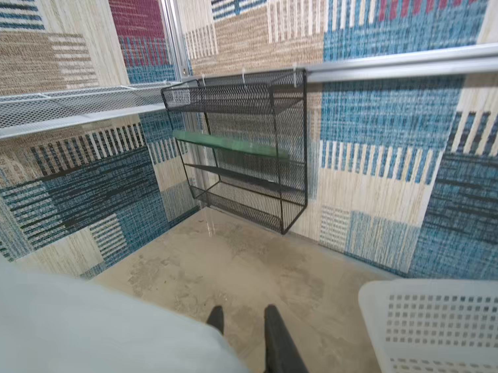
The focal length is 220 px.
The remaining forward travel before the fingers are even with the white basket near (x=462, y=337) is 6.2 inches.
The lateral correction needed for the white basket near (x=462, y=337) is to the right.
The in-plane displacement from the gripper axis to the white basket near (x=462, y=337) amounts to 13.3 inches right and 9.9 inches down.
